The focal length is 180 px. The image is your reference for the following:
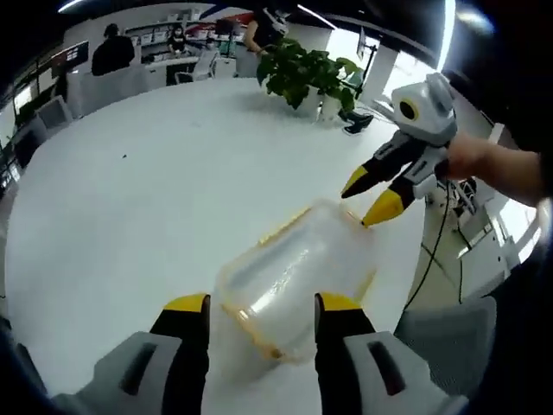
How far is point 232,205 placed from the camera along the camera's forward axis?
0.277 m

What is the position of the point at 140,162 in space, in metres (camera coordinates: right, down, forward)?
(-0.270, -0.097, 0.298)

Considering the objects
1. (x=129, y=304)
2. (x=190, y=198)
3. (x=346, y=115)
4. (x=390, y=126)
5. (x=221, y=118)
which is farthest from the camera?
(x=390, y=126)

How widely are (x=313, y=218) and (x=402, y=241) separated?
0.213 m

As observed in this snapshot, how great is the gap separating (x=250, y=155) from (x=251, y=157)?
10 millimetres

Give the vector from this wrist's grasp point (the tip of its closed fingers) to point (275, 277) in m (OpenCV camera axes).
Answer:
(0.007, 0.034, 0.094)

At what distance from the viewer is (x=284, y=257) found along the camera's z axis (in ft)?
0.786

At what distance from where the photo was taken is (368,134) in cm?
67.1

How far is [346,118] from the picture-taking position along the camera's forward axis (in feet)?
2.209

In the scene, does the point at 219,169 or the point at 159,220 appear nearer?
the point at 159,220

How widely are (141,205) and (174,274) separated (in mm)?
133

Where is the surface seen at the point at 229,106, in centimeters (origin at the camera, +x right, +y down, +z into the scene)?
(-14.1, -34.4, 53.7)

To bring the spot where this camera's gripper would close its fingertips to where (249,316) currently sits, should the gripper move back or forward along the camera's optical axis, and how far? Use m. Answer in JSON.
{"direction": "forward", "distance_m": 0.056}

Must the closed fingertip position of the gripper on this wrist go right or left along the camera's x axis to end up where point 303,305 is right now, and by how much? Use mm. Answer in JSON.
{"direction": "right", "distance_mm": 42}

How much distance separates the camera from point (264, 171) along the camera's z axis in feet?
1.129

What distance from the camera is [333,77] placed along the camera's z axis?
461 mm

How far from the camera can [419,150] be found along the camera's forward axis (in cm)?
17.4

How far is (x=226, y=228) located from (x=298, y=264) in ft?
0.359

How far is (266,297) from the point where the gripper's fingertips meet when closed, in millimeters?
91

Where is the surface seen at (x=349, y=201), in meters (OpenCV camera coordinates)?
(0.157, -0.017, 0.347)

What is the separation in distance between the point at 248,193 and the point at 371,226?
0.776 ft

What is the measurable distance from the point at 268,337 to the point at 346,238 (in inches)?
7.69

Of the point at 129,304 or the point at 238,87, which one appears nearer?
the point at 129,304

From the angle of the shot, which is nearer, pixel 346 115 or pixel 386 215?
pixel 386 215

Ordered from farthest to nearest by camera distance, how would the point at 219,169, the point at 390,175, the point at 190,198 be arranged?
the point at 219,169 > the point at 190,198 > the point at 390,175

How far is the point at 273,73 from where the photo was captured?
0.492 metres

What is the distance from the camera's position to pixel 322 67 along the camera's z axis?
43.4cm
